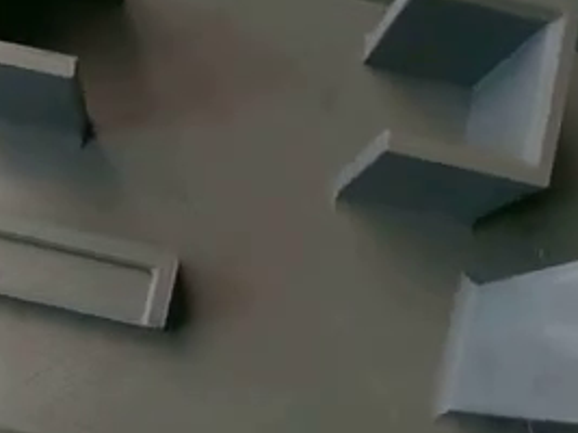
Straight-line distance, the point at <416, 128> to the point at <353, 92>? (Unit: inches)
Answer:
0.7 inches
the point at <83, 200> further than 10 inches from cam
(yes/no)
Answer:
No
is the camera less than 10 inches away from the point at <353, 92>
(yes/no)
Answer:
Yes
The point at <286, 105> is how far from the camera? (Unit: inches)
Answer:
8.2 inches
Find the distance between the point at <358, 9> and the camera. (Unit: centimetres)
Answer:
21.6 centimetres
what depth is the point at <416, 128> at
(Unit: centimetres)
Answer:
21.3 centimetres
